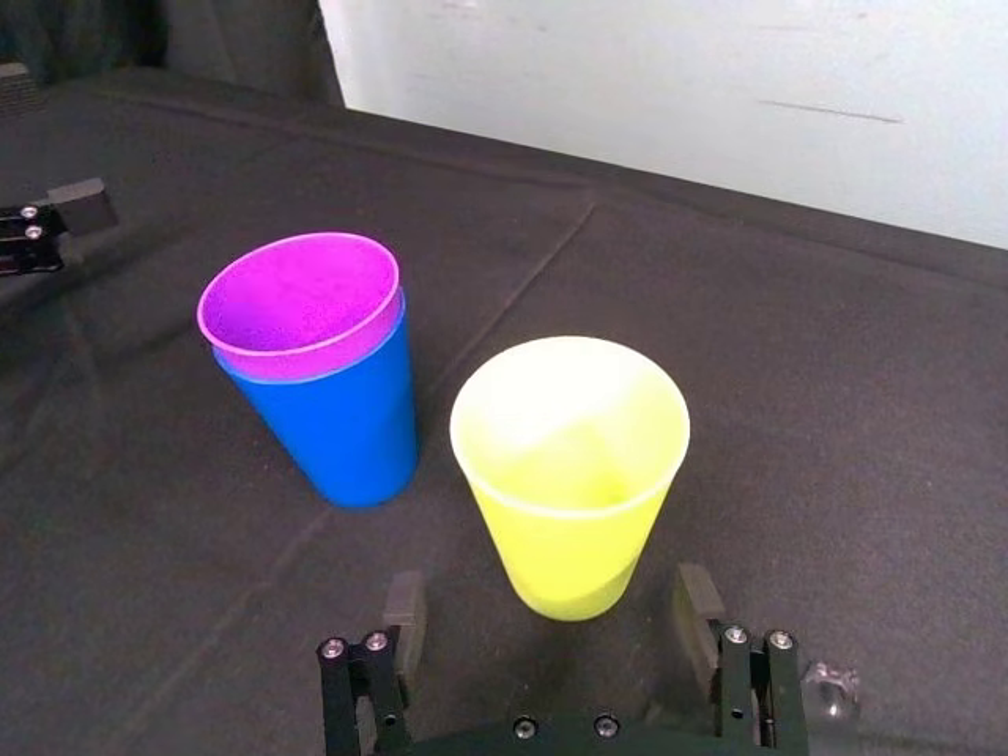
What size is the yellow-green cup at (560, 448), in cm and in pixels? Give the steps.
Physical span ≈ 7.7 cm
Endpoints: (506, 571), (608, 342)
Apparent span = √((608 - 506)² + (571 - 342)²) = 251 px
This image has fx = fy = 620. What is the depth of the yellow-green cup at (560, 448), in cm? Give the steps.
Depth = focal length · physical span / apparent span = 620 · 7.7 / 251 = 19.0 cm
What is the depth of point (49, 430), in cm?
29.0
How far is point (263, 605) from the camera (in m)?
0.222
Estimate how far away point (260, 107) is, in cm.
54.8
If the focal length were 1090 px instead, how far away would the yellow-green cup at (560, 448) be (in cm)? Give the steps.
Depth = focal length · physical span / apparent span = 1090 · 7.7 / 251 = 33.4 cm
